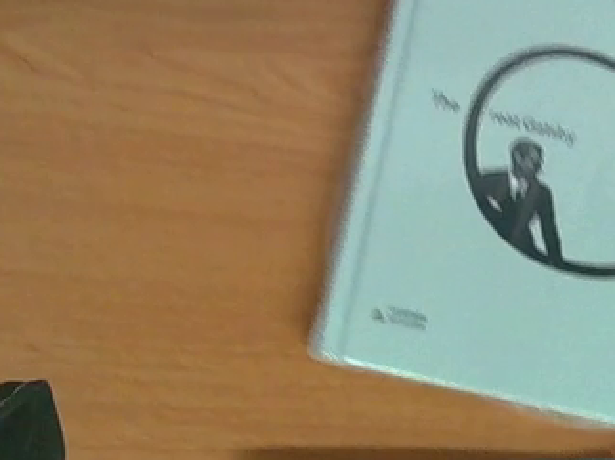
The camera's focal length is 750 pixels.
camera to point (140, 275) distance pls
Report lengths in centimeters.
approx. 30.8cm
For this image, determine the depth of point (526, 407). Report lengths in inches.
approx. 12.0in
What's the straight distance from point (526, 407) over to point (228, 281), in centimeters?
approx. 13.1cm
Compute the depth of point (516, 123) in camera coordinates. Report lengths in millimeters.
approx. 316mm
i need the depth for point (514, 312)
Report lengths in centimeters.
approx. 29.9cm
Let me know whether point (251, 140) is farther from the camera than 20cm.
yes
